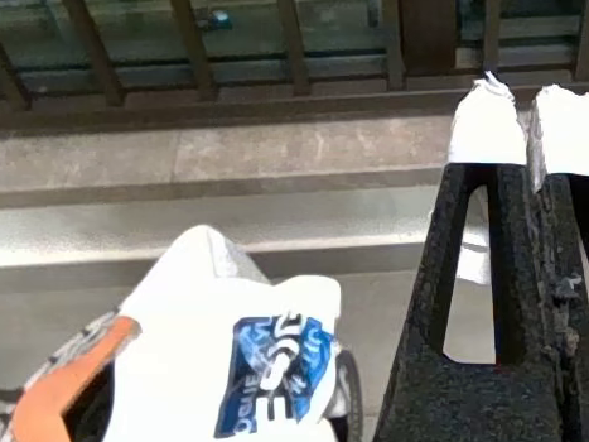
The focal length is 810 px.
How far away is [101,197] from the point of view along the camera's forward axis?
1178 millimetres

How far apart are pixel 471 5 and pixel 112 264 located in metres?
0.679

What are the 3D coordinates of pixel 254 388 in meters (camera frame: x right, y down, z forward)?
(-0.033, 0.159, 0.844)

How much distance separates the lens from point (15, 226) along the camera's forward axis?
4.254ft

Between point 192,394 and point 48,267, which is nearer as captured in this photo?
point 192,394

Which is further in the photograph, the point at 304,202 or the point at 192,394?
the point at 304,202

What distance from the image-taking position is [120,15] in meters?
1.085

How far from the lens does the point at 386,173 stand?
3.607 ft

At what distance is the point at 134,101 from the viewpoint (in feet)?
3.814

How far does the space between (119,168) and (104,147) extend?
0.047 metres

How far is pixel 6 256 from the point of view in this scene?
4.454 feet

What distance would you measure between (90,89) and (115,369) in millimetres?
428

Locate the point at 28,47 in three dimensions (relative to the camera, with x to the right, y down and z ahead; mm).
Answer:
(-337, -230, 1140)

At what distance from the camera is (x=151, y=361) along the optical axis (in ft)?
3.029

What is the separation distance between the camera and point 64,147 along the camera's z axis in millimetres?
1204

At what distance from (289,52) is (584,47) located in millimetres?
383

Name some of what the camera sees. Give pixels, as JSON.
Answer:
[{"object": "orange hanger", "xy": [61, 402]}]
